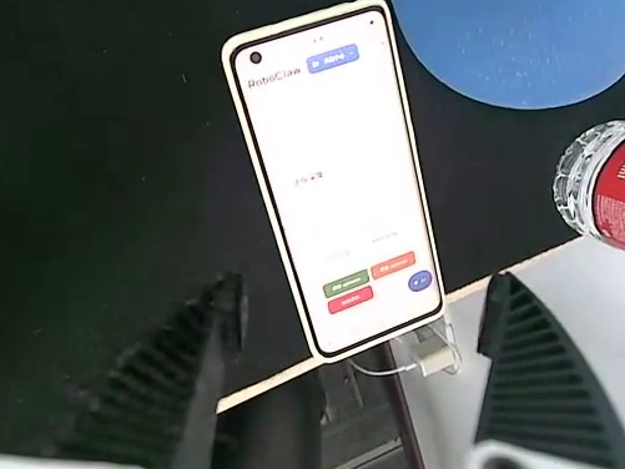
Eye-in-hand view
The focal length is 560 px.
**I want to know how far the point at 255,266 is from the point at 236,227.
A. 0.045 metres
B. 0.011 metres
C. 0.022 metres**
C. 0.022 metres

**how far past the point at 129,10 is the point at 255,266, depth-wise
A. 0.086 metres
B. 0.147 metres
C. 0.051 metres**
C. 0.051 metres

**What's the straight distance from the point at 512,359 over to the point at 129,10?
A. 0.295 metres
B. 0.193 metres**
B. 0.193 metres

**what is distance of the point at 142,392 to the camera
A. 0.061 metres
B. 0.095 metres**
B. 0.095 metres

